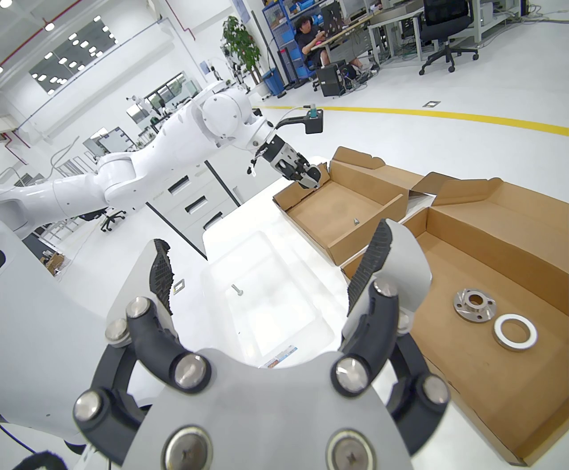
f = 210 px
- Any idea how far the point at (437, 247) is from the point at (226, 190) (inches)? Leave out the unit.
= 40.8
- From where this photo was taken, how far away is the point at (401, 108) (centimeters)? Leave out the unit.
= 226.2
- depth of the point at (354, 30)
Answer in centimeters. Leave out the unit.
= 329.6
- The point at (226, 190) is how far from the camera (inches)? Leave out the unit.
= 47.9
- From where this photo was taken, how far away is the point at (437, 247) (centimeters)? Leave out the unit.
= 40.9
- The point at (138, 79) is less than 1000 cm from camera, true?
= yes
